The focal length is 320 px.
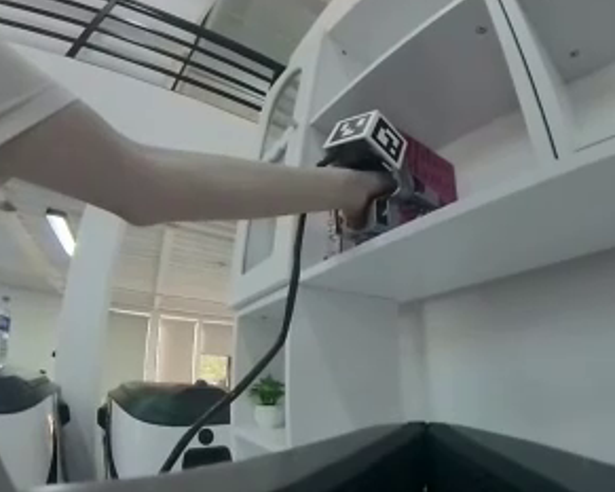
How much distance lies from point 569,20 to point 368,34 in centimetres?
50.0

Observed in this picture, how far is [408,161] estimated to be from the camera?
1.640ft

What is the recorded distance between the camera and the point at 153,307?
12.442 ft

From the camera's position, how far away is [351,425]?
0.47 m

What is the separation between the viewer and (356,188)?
400mm

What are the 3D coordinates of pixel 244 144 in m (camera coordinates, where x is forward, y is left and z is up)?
(2.258, 0.449, 0.684)

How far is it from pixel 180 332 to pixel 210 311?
0.42 metres

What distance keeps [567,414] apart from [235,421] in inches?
24.53

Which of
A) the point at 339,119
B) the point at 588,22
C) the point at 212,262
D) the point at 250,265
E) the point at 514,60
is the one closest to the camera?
the point at 514,60

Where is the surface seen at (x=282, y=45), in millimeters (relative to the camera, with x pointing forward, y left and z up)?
(3653, 428, 2357)

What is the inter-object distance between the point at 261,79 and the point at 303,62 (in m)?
2.34

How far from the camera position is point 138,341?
3639mm

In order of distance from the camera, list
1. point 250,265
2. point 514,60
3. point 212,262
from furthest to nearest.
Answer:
point 212,262, point 250,265, point 514,60

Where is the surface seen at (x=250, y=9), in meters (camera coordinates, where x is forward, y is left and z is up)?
(3.330, 0.802, 2.597)

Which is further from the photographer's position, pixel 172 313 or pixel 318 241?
pixel 172 313

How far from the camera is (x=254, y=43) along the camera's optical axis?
360.1cm

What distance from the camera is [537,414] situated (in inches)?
13.50

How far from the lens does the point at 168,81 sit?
2.70 m

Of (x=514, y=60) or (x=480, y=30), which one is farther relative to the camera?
(x=480, y=30)

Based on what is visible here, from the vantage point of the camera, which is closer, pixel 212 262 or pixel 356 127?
pixel 356 127

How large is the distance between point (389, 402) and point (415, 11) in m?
0.84

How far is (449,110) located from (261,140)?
1.639ft

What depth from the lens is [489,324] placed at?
1.498 feet
